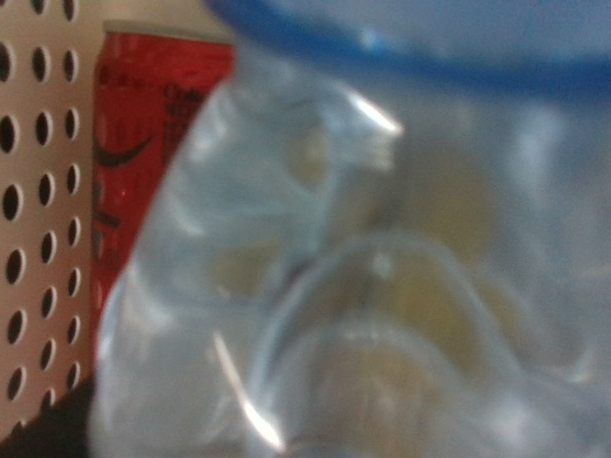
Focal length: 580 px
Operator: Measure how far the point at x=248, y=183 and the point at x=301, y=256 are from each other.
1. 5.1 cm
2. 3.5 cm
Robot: 2
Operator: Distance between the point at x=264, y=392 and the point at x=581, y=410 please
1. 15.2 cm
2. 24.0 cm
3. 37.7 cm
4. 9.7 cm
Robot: 4
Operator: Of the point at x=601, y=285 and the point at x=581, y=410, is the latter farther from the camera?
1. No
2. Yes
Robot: 1
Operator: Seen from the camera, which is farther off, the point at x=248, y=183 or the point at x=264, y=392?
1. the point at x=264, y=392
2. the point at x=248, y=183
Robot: 2
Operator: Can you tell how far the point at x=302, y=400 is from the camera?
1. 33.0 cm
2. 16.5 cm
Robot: 2
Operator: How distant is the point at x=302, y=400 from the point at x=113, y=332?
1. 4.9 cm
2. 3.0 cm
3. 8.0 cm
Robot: 3
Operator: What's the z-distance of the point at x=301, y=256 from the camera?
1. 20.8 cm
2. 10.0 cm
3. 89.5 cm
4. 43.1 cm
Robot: 1
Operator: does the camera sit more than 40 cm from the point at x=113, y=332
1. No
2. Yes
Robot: 1
